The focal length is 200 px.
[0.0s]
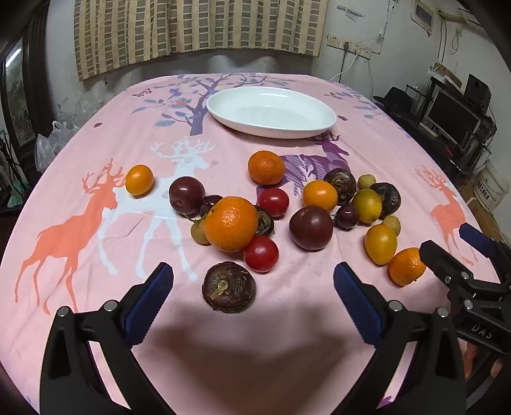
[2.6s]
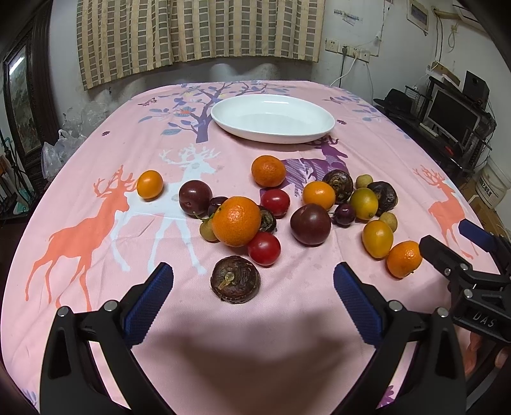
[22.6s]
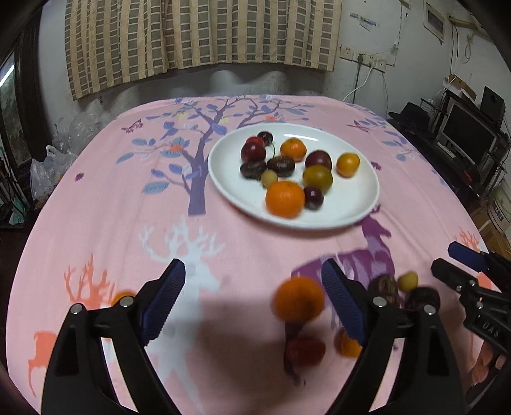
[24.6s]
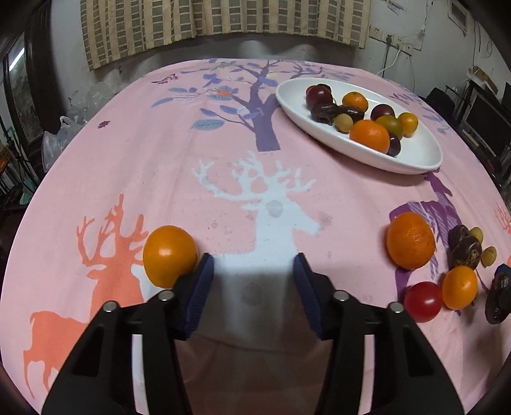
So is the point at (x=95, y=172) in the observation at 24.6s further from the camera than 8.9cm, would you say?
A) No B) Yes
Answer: B) Yes
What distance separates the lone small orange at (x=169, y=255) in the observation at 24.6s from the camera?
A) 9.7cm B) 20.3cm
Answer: A) 9.7cm
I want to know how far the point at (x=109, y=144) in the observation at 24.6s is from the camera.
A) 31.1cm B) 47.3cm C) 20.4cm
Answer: C) 20.4cm
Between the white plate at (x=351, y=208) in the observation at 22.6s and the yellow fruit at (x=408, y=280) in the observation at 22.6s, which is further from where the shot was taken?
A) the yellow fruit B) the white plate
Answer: B) the white plate
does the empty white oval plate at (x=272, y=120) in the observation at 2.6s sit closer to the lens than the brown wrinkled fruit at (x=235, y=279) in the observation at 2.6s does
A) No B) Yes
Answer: A) No
